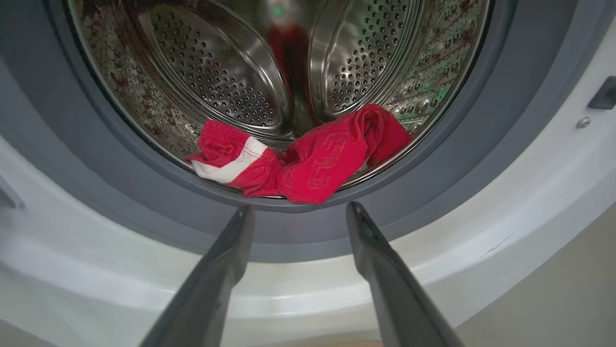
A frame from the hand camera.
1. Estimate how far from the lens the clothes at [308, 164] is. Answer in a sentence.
The distance from the camera to the clothes at [308, 164] is 24.0 cm.
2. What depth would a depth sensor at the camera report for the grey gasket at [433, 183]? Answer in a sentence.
The grey gasket at [433, 183] is at a depth of 19.8 cm.
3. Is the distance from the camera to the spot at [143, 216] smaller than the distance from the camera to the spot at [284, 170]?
Yes
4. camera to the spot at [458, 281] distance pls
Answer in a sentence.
Seen from the camera, the spot at [458, 281] lies at a depth of 25.8 cm.
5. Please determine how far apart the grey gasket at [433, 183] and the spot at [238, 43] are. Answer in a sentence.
In the real scene, the grey gasket at [433, 183] and the spot at [238, 43] are separated by 38.2 cm, point to point.
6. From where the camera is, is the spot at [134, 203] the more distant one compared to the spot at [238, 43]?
No
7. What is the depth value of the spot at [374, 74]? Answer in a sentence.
The camera is separated from the spot at [374, 74] by 45.8 cm.
